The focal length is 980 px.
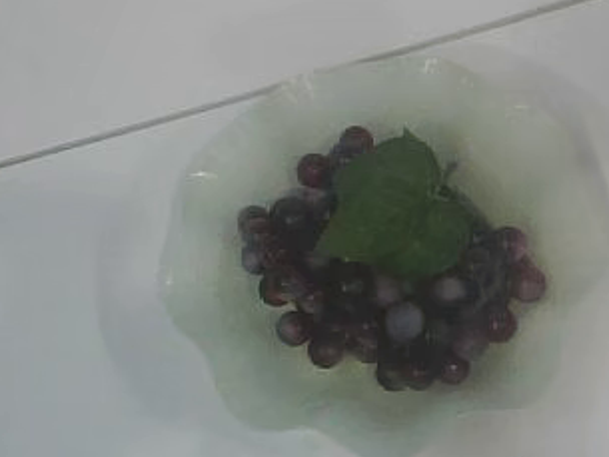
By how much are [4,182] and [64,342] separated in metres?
0.121

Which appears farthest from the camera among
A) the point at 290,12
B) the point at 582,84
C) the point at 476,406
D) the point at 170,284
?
the point at 290,12

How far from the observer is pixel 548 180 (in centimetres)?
52.9

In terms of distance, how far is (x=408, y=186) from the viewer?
1.621ft

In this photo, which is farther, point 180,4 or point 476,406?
point 180,4

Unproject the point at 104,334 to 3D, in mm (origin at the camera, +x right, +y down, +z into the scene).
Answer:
(-117, 62, 572)

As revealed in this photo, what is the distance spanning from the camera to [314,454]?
0.517 metres

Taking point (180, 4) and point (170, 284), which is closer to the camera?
point (170, 284)

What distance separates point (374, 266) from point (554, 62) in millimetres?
186

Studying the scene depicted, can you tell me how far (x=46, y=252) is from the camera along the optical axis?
603 millimetres

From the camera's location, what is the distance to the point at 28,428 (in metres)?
0.556

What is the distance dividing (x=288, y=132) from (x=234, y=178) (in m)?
0.039

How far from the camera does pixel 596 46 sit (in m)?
0.585

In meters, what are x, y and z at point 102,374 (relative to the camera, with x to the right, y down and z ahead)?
(-0.116, 0.084, 0.561)

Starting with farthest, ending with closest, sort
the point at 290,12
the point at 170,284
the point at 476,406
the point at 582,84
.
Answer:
the point at 290,12, the point at 582,84, the point at 170,284, the point at 476,406

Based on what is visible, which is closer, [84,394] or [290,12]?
[84,394]

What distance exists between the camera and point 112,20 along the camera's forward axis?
667 millimetres

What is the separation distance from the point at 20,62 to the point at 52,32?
0.029 m

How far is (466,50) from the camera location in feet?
1.973

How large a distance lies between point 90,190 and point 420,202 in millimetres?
225

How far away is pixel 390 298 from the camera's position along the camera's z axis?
19.17 inches

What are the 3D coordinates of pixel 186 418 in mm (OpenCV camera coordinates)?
(-65, 105, 540)

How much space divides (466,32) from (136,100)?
211 mm
